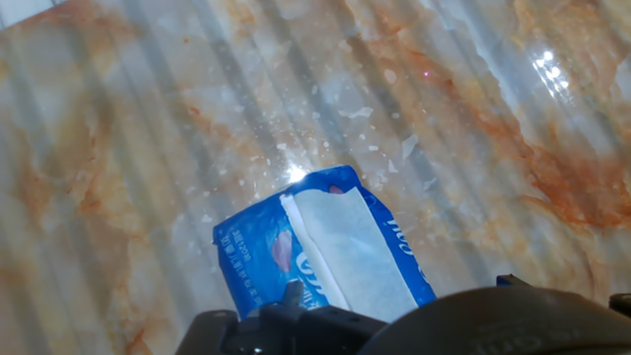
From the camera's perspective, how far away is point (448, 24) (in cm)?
33.2

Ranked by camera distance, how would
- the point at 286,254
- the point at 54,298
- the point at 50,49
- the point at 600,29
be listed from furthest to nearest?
the point at 600,29
the point at 50,49
the point at 54,298
the point at 286,254

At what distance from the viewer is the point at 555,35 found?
0.34 metres

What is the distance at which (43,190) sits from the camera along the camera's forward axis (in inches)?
11.65

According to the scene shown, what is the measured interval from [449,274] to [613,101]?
0.588ft

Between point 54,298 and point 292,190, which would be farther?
point 54,298

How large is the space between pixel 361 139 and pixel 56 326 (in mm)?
231

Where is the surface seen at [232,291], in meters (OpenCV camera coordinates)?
(-0.050, 0.062, 0.247)

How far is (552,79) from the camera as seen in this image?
0.33 metres

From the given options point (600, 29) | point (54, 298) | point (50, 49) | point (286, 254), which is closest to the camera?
point (286, 254)

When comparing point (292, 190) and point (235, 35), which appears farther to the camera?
point (235, 35)

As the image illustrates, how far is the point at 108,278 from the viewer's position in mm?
287

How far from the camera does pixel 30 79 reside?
0.31m

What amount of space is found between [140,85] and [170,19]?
0.176 feet

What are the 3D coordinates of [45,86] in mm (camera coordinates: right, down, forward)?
(-191, -64, 309)

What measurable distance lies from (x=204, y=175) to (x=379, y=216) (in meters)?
0.12

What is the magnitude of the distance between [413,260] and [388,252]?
0.03 metres

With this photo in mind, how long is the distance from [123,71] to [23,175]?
0.10m

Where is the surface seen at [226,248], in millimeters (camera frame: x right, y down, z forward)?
(-52, 38, 242)

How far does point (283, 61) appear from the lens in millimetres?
321

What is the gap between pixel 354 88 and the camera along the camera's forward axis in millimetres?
319

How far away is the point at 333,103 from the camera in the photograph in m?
0.32

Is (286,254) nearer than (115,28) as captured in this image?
Yes
